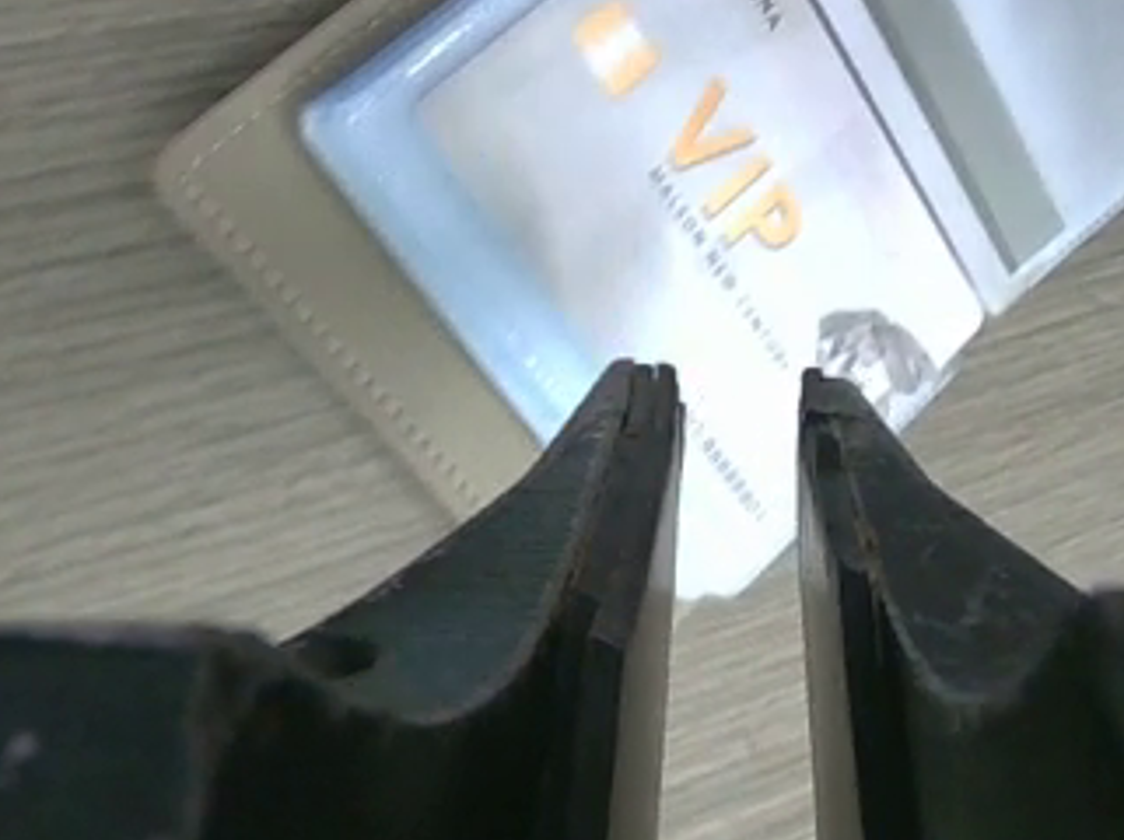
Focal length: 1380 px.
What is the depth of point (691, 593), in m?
0.206
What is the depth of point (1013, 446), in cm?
25.1
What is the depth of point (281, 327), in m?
0.185
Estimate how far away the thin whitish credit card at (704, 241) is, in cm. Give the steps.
True size ≈ 5.4 cm
Endpoints: (569, 317), (887, 140)
Size in the image = √((887 - 569)² + (317 - 140)²) = 364 px
Distance = focal length × true size / size in the image = 1380 × 5.4 / 364 = 20.5 cm
